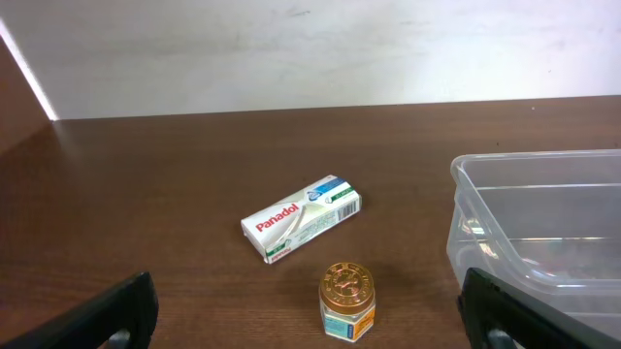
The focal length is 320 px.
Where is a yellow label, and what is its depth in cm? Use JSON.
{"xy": [365, 323], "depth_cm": 23.3}
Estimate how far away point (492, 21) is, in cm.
53.1
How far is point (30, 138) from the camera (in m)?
0.586
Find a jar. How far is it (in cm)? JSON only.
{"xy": [345, 284], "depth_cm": 22.5}
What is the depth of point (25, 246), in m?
0.347
